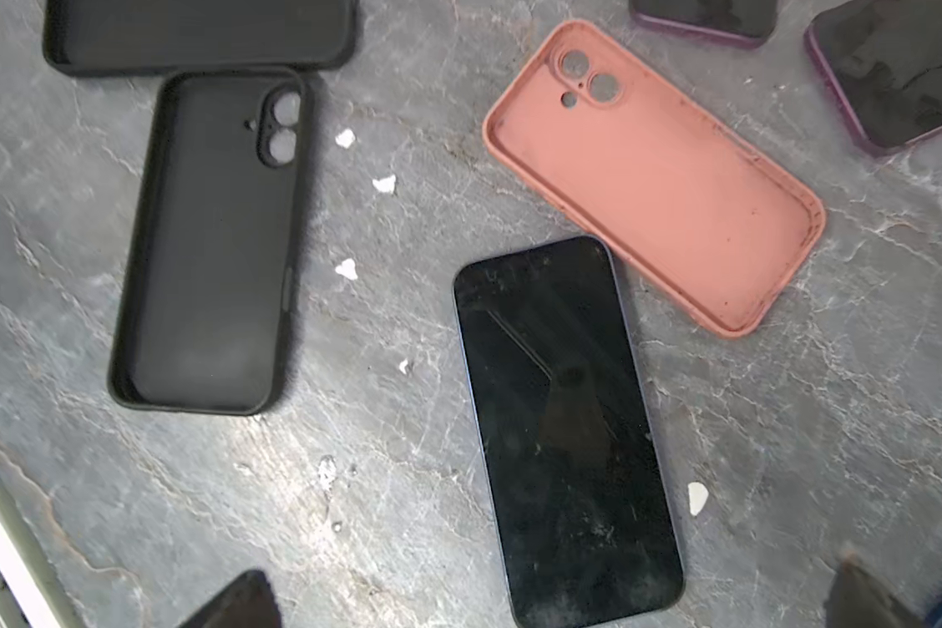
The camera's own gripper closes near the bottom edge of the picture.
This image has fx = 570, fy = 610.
**What's the left-right separation from the fingertips to the black phone at (x=564, y=436)? Round it.**
1 centimeter to the right

**The distance from the gripper fingertips to the salmon-pink case at (x=655, y=182) is what? Round it.**
20 centimeters

**If the hand keeps moving straight where it points, how far until the fingertips are level with the black phone at (x=564, y=436)? Round it.**
12 centimeters

